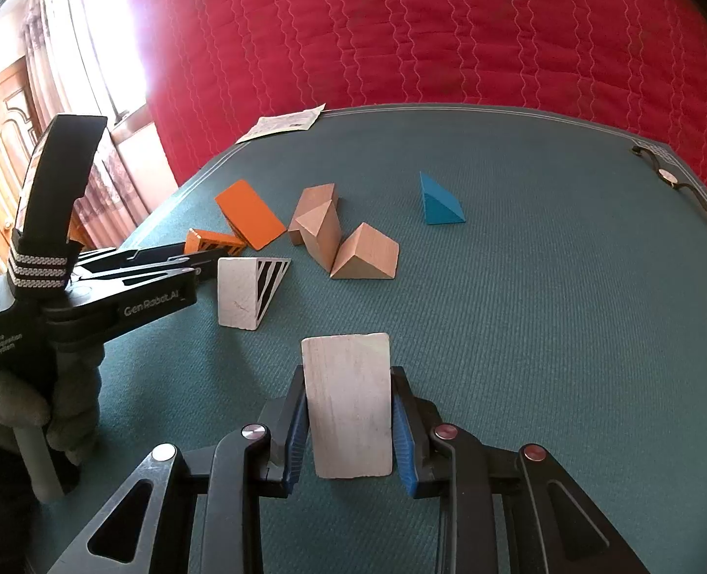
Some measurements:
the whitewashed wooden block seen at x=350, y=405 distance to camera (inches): 4
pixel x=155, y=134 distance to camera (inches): 44
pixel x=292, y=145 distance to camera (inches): 15
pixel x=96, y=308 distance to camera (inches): 4
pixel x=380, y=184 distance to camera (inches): 10
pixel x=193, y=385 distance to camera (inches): 6
